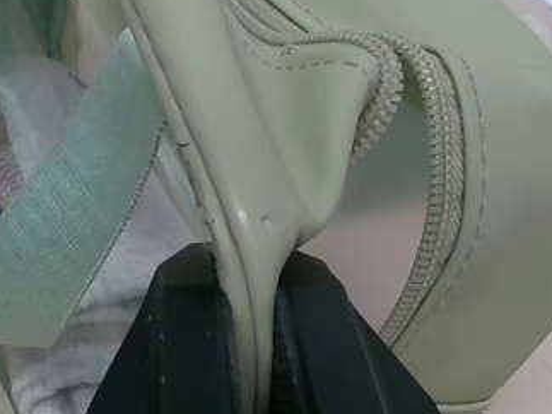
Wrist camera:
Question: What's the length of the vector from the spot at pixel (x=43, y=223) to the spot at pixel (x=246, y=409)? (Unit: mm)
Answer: 54 millimetres

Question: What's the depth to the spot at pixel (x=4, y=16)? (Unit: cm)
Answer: 17.5 centimetres

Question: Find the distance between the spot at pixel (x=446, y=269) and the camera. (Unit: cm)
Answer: 9.9 centimetres

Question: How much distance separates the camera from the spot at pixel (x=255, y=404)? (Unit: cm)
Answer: 7.2 centimetres

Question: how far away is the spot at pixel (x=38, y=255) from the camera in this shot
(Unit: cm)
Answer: 11.0 centimetres

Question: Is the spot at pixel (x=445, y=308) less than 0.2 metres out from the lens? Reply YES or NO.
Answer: YES

